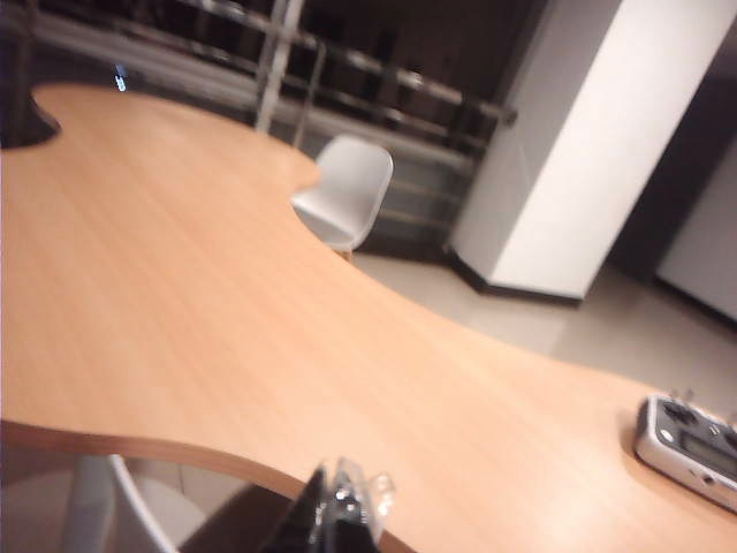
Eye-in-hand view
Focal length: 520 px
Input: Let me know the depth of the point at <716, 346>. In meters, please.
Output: 4.2
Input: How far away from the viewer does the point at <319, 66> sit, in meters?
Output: 2.9
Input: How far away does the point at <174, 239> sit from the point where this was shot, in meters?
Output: 0.8
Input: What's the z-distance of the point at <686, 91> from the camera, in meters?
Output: 3.3
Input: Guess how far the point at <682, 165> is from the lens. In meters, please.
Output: 5.2
